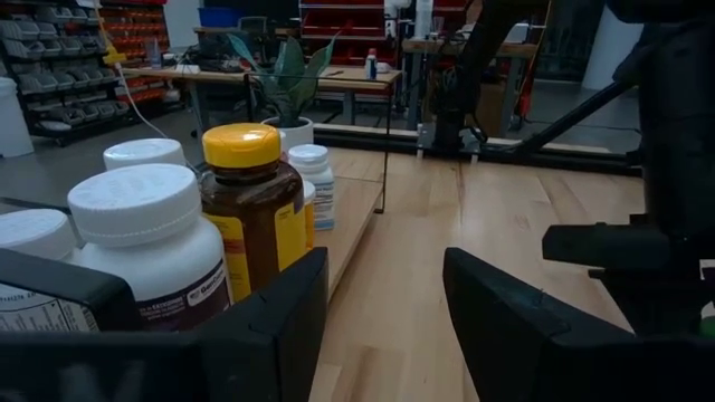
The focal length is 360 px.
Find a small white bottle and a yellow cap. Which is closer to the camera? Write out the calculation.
Small white bottle: at (154, 243), depth ≈ 15.8 cm
Yellow cap: at (241, 145), depth ≈ 20.7 cm
Comparison: 15.8 < 20.7
Answer: small white bottle
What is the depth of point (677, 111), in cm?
20.9
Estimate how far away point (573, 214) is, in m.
0.54
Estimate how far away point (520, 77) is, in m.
2.45
